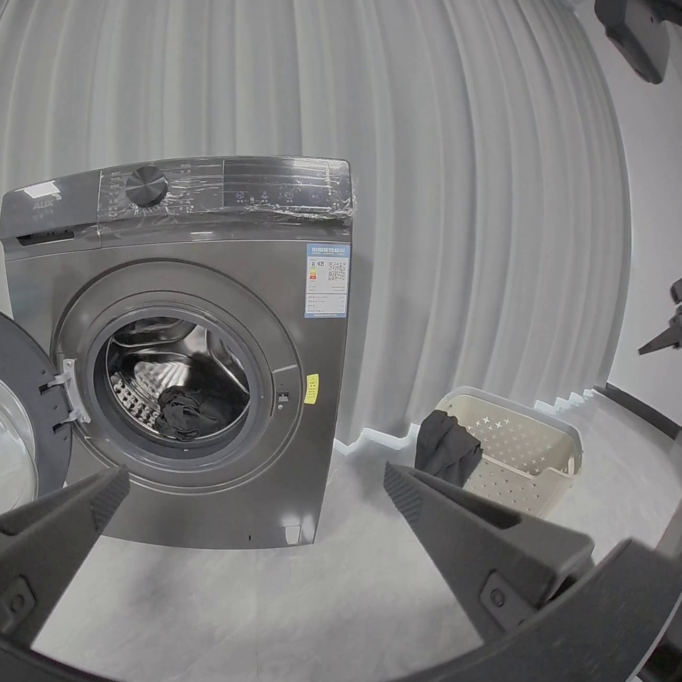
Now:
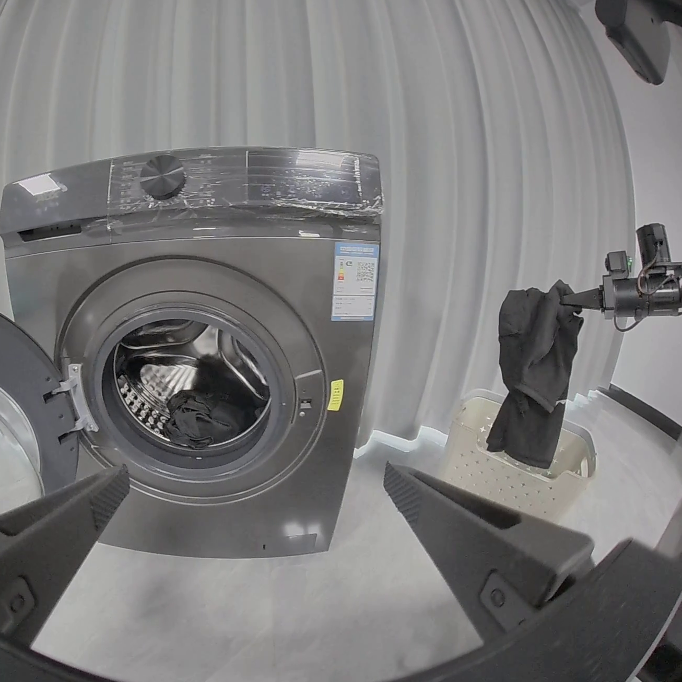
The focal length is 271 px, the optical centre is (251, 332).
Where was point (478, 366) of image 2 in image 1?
[468, 365]
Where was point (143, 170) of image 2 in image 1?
[128, 180]
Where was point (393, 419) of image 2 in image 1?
[383, 417]
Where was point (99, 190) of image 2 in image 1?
[89, 198]
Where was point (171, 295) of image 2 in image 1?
[156, 294]
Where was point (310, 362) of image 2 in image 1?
[287, 357]
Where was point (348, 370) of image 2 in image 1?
[323, 365]
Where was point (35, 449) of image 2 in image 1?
[32, 439]
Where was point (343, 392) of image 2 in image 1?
[319, 386]
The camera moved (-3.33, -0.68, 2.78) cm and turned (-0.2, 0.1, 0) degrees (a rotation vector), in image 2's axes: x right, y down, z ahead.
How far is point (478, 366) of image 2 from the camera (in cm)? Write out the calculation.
Match in image 1: (468, 365)
Lens distortion: too large to triangulate
Depth ~ 84.7 cm
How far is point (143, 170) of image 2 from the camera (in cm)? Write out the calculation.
Match in image 1: (128, 180)
Lens distortion: too large to triangulate
Depth ~ 30.4 cm
